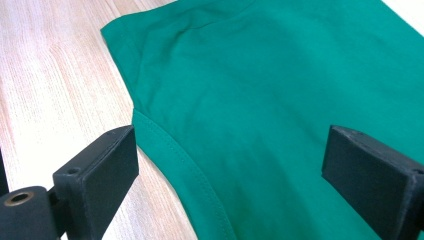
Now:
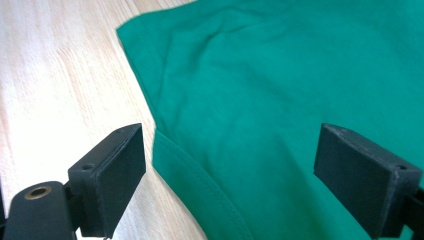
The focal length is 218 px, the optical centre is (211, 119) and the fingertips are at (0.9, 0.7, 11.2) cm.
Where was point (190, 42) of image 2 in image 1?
[163, 38]
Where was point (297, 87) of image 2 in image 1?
[253, 71]
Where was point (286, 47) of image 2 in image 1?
[244, 39]
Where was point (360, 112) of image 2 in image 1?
[305, 89]
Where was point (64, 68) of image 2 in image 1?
[56, 64]
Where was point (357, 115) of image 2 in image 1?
[302, 91]
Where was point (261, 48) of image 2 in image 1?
[223, 40]
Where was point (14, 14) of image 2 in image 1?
[11, 20]
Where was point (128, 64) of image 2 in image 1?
[111, 58]
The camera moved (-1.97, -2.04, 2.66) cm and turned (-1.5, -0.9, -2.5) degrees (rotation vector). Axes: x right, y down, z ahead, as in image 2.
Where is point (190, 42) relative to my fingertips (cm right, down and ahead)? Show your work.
Match in image 1: (163, 38)
Lens distortion: small
Corrected for the turn = (163, 38) rotated by (1.5, 0.9, 2.5) degrees = (170, 30)
Parallax in x = 170 - 190 = -20 px
Pixels from centre = 170 - 211 = -41 px
Depth = (focal length · move right - pixels from centre · move ahead) / parallax = (218 · (-1.97) - (-41) · 2.66) / (-20) = (-429.46 - (-109.06)) / (-20) = -320.4 / (-20) = 16.0 cm
Right of the camera = (x - centre x) · depth / focal length = (190 - 211) · 16.0 / 218 = -1.5 cm
Down from the camera = (y - centre y) · depth / focal length = (42 - 119) · 16.0 / 218 = -5.7 cm
From the fingertips = (right, down, depth) - fingertips = (-1.5, -5.7, 16.0) - (0.9, 0.7, 11.2) = (-2.4, -6.4, 4.8) cm
Would closing now pinch that exact spot? no
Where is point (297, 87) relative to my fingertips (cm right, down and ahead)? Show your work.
Match in image 1: (253, 71)
Lens distortion: small
Corrected for the turn = (253, 71) rotated by (1.5, 0.9, 2.5) degrees = (259, 67)
Parallax in x = 259 - 297 = -38 px
Pixels from centre = 259 - 211 = 48 px
Depth = (focal length · move right - pixels from centre · move ahead) / parallax = (218 · (-1.97) - 48 · 2.66) / (-38) = (-429.46 - 127.68) / (-38) = -557.14 / (-38) = 14.7 cm
Right of the camera = (x - centre x) · depth / focal length = (297 - 211) · 14.7 / 218 = 5.8 cm
Down from the camera = (y - centre y) · depth / focal length = (87 - 119) · 14.7 / 218 = -2.2 cm
From the fingertips = (right, down, depth) - fingertips = (5.8, -2.2, 14.7) - (0.9, 0.7, 11.2) = (4.9, -2.9, 3.5) cm
Would closing now pinch that exact spot? no
